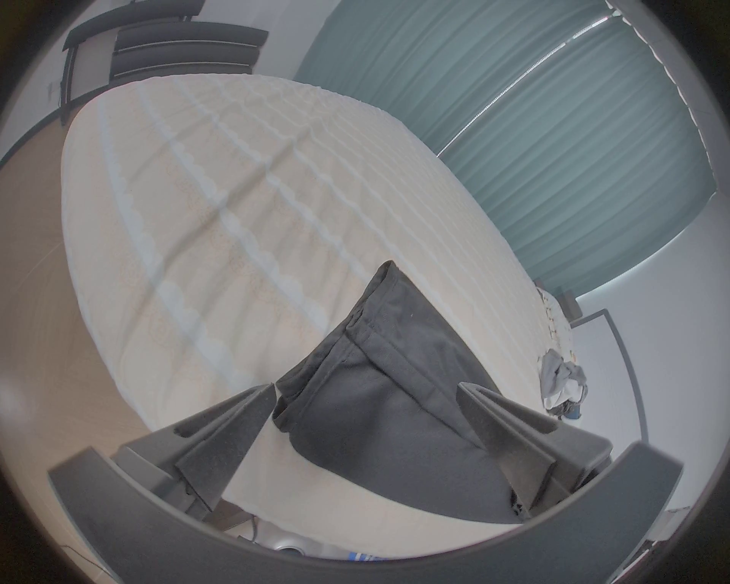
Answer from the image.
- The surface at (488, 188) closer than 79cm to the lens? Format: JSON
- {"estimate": false}
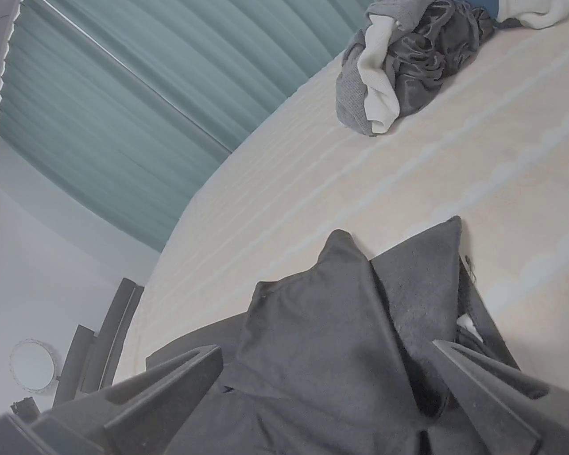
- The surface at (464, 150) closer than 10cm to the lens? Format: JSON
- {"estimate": false}
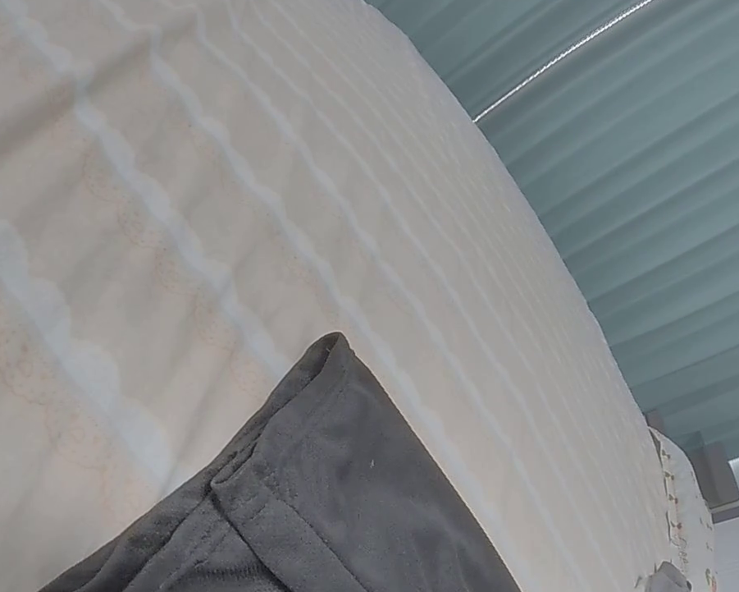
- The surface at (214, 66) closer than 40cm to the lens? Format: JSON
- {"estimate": true}
